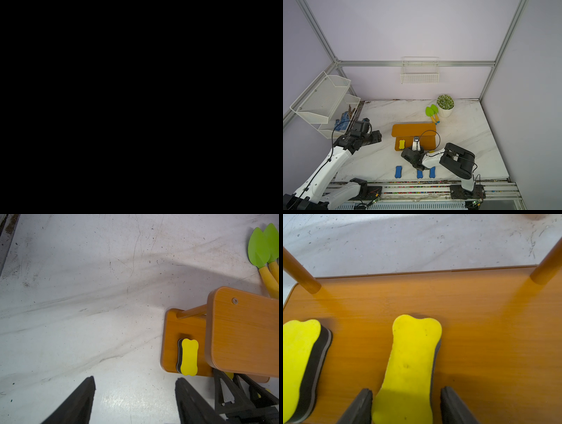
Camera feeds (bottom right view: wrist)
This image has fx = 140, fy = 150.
[request] What's the distance to the point at (408, 322) from the camera position?
[reply] ~11.2 centimetres
[request] What's the distance to the point at (551, 294) from the camera position?
[reply] ~14.3 centimetres
[request] What's the distance to the yellow eraser at (410, 365) from the camera position?
[reply] ~9.9 centimetres
[request] What's the distance to the point at (316, 286) from the camera position?
[reply] ~14.9 centimetres
